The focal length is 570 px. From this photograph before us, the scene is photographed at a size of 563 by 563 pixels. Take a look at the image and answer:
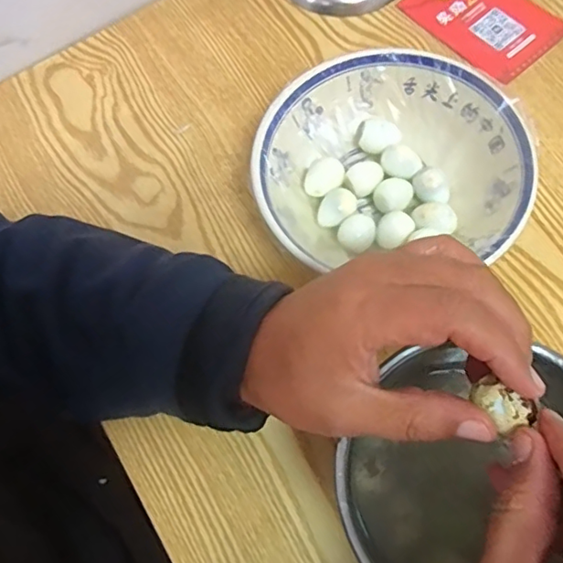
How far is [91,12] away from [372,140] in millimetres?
255

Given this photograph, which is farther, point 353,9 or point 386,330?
point 353,9

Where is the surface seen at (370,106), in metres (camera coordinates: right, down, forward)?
(0.064, -0.126, 0.409)

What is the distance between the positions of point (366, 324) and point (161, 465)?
0.193 meters

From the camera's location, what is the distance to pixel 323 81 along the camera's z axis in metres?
0.388

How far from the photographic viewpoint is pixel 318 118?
398 mm

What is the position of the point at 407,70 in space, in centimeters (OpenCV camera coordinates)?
(8.7, -14.5, 39.1)

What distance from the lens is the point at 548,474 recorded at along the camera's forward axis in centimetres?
20.5

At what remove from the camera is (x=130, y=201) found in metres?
0.421

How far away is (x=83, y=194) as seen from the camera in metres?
0.422

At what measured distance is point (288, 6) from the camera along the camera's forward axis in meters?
0.474

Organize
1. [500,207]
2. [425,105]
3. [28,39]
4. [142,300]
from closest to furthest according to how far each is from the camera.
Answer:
[142,300], [500,207], [425,105], [28,39]

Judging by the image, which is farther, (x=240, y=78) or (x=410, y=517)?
(x=240, y=78)

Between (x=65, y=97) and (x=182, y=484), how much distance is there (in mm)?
315

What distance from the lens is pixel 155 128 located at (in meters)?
0.442

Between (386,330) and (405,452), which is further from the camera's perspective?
(405,452)

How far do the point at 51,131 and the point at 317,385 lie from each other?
0.325m

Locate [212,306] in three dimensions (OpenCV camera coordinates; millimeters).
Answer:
(-34, 12, 281)

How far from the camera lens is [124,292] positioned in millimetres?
297

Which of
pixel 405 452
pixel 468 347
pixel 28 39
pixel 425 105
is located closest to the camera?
pixel 468 347

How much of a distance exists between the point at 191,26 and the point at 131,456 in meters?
0.347

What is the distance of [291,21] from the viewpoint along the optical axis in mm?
468

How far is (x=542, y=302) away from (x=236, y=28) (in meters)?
0.322
